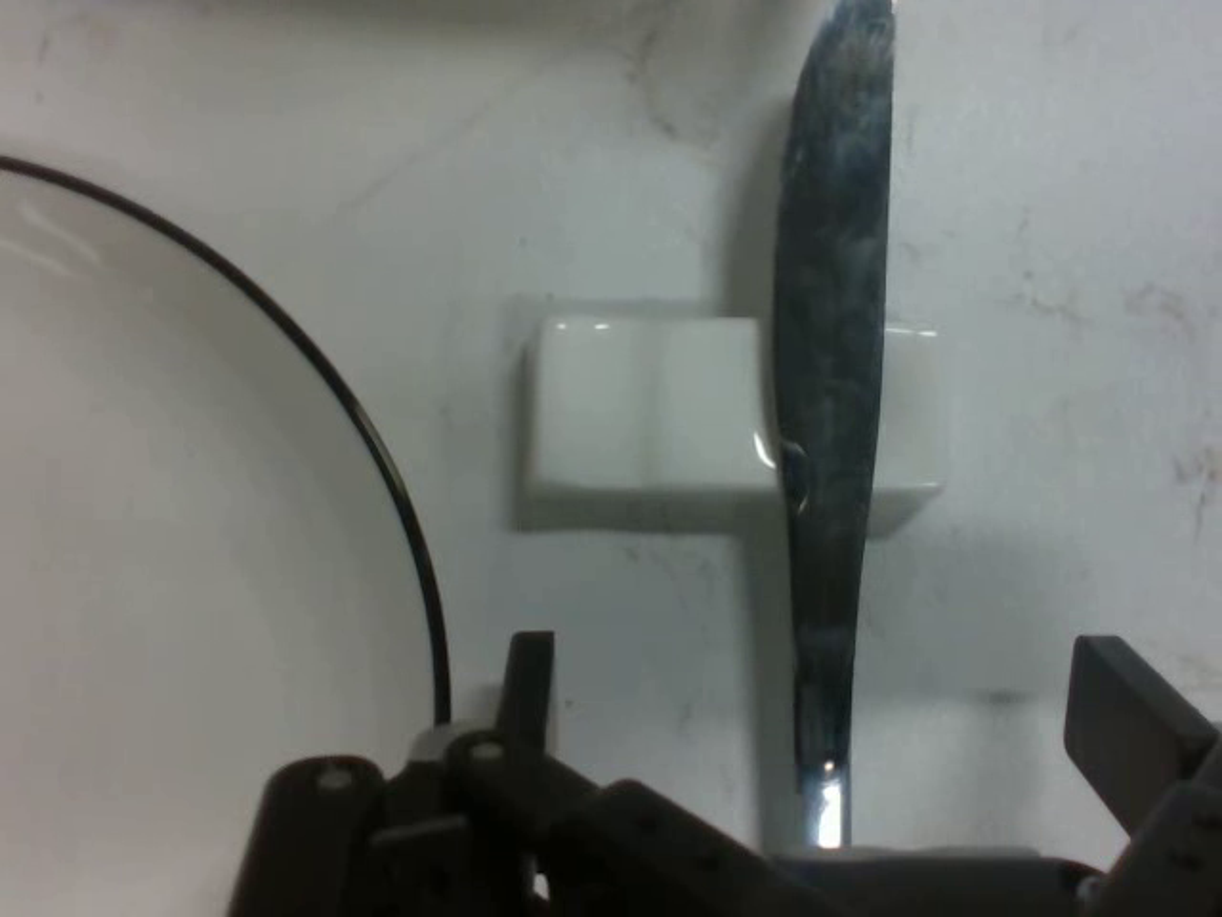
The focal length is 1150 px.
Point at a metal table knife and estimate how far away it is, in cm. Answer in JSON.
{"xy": [829, 295], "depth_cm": 18.9}
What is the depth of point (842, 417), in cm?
18.9
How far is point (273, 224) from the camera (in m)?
0.21
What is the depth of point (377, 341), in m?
0.21
